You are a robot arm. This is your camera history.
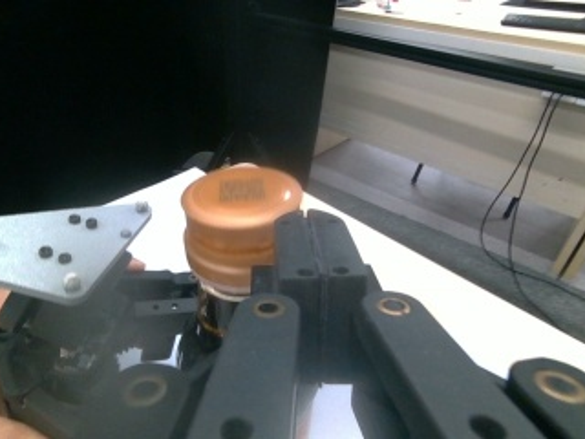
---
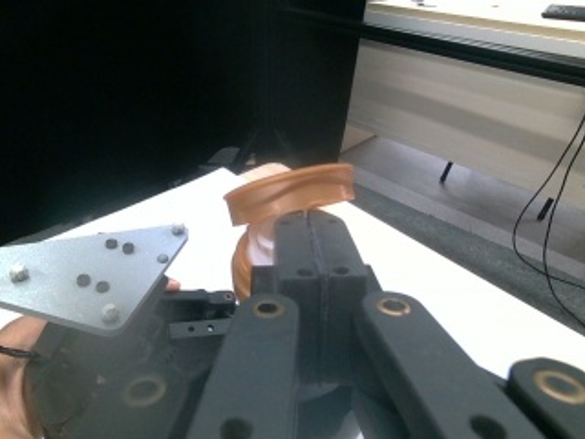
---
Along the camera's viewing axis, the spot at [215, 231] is 492 mm out.
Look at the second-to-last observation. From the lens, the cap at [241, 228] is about 111 mm away.
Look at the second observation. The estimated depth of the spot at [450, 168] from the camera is 1918 mm.
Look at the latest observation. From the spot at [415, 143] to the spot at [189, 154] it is 902 mm.
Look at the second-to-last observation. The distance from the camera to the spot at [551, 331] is 414 mm.
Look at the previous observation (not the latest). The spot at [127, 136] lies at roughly 1036 mm from the camera.
